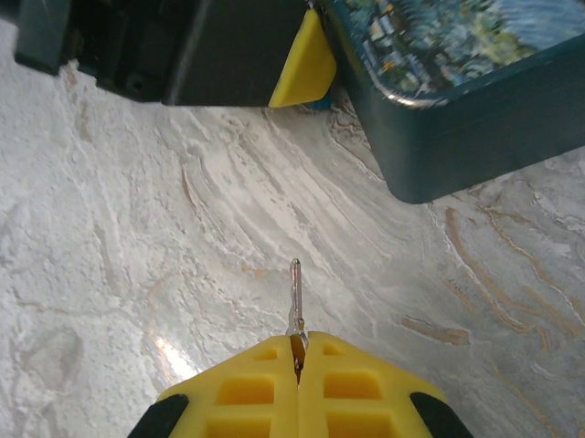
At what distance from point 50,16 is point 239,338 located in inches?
5.06

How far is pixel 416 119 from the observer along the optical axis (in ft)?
0.301

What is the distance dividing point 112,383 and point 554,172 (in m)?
0.214

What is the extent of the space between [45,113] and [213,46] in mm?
198

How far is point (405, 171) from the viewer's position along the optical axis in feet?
0.401

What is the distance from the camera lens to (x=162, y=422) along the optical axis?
0.185 ft

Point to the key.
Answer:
(294, 297)

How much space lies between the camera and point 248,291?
162 mm

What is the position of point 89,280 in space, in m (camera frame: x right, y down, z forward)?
(-0.109, 0.033, 0.189)

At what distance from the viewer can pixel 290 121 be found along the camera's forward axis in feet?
0.605

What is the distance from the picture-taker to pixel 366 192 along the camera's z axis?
0.527ft

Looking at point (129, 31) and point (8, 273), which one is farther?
point (8, 273)

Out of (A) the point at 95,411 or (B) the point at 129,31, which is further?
(A) the point at 95,411

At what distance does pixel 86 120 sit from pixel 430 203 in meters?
0.216

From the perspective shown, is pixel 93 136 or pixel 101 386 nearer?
pixel 101 386

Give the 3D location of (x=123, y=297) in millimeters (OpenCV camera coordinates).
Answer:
(-86, 40, 179)

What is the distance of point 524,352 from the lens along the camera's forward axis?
0.412ft

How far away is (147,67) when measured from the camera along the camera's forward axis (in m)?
0.112
